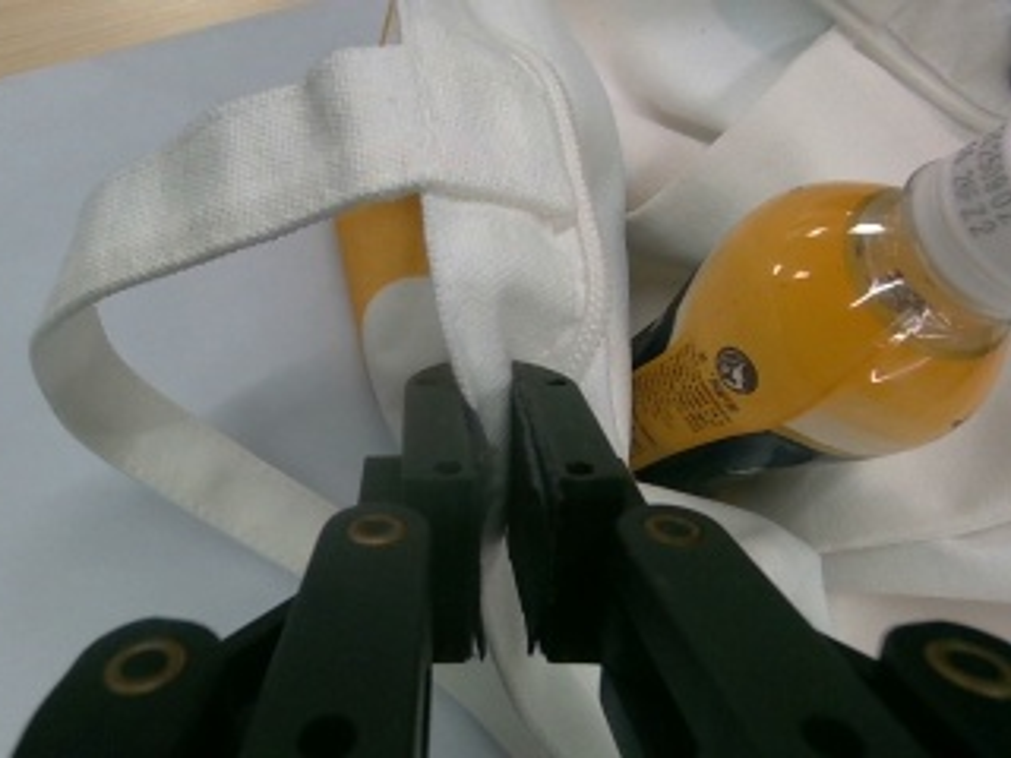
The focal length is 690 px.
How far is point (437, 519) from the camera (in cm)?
8.1
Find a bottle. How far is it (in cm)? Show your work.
Pixel: (823, 352)
Opposite edges: (824, 184), (913, 447)
Span in the image = √((913 - 824)² + (447 - 184)²) = 278 px
Physical span ≈ 5.7 cm
Depth = focal length · physical span / span in the image = 690 · 5.7 / 278 = 14.1 cm
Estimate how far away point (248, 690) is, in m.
0.063
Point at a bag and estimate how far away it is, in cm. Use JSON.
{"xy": [797, 93], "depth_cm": 19.1}
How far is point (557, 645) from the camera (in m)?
0.084
